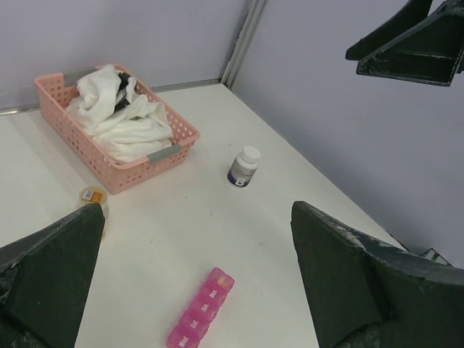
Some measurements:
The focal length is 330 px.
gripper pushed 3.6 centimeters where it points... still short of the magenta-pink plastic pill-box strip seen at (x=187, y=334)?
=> no
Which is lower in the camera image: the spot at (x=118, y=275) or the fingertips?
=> the spot at (x=118, y=275)
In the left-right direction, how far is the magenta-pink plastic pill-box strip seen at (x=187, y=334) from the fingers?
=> 0.6 inches to the left
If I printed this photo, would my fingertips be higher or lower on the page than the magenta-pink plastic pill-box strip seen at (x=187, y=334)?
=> higher
